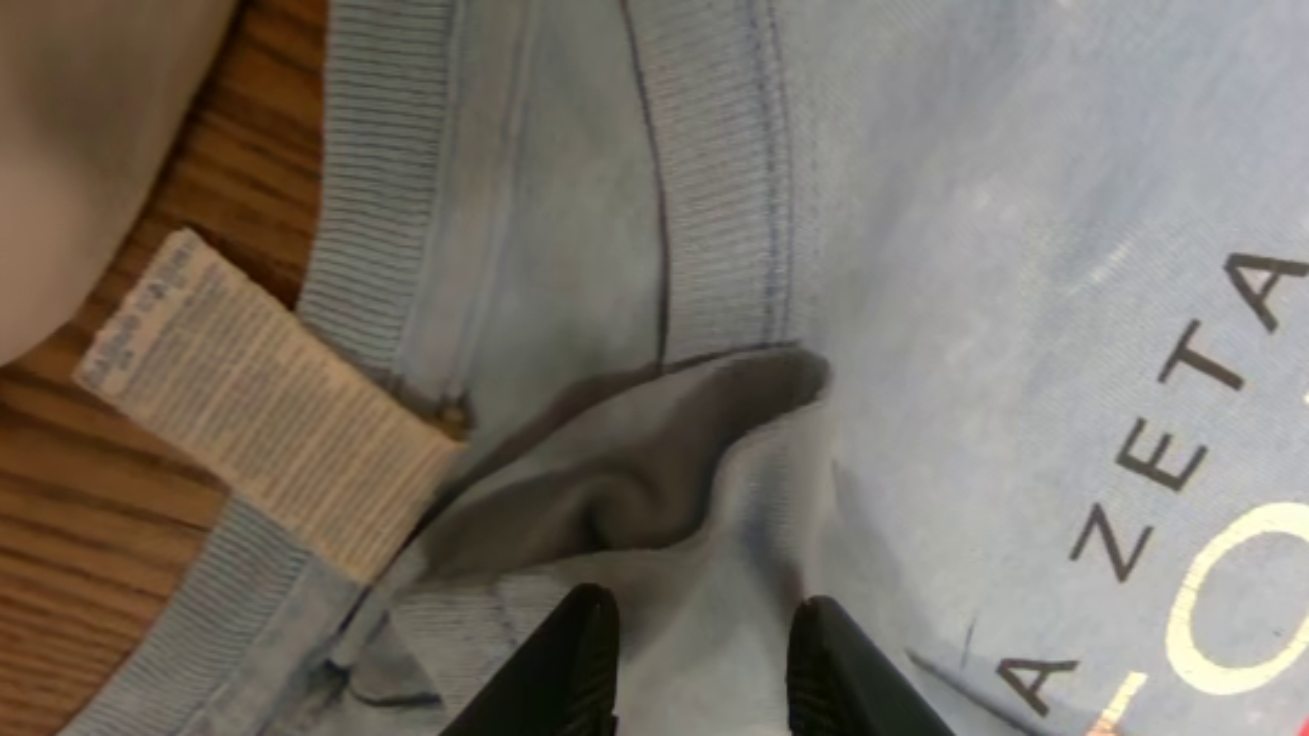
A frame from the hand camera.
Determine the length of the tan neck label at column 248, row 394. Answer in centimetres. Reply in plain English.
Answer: 4.8 centimetres, roughly.
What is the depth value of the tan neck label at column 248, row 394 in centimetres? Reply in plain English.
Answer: Its depth is about 10.9 centimetres.
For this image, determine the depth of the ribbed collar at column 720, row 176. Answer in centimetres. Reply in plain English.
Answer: It's 10.8 centimetres away.
